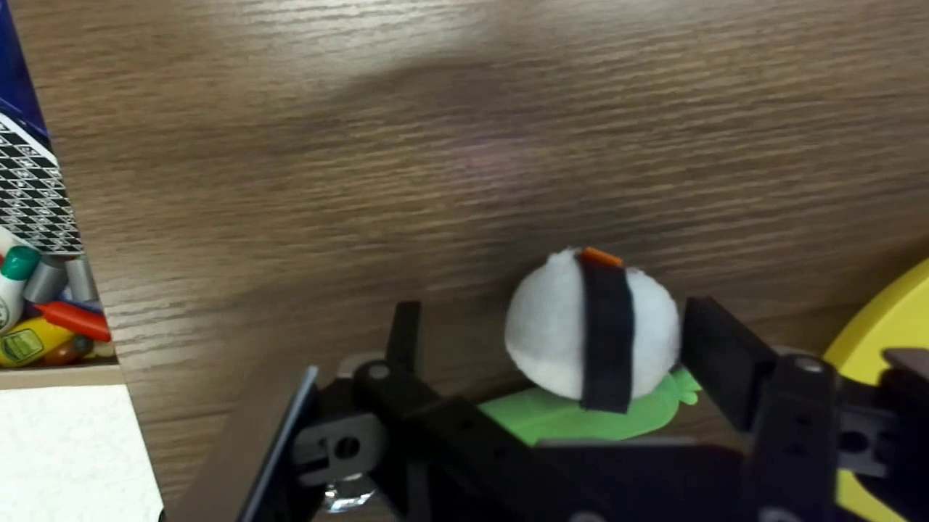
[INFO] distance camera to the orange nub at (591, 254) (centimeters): 16
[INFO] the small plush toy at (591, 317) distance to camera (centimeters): 14
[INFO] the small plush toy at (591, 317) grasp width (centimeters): 5
